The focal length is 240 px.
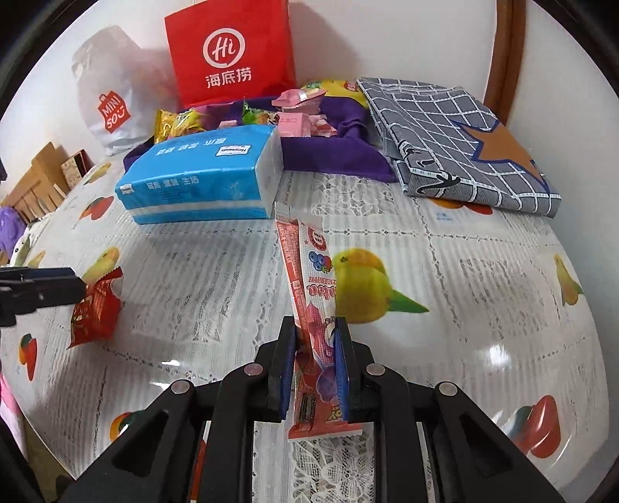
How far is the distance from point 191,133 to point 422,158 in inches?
10.19

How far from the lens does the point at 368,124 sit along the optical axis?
1.024 ft

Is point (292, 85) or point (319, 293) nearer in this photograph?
point (319, 293)

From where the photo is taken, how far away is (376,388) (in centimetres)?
7.0

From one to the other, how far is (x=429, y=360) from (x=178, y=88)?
56.2 cm

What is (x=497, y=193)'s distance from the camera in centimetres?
18.9

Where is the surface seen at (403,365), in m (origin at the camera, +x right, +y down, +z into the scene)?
(0.050, 0.057, 0.119)

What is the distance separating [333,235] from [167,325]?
0.138 metres

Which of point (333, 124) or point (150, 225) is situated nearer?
point (150, 225)

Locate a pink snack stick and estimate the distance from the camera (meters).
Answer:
(310, 279), 0.108 meters

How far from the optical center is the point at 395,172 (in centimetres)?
23.2

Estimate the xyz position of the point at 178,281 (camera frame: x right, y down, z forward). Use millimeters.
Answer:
(-103, 14, 159)

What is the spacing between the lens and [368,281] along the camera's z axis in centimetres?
15.7

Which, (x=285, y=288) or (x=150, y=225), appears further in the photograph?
(x=150, y=225)

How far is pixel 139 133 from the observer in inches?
13.79

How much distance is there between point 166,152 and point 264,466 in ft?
0.833

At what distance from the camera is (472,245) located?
0.174 meters

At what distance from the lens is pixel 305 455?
0.093 m
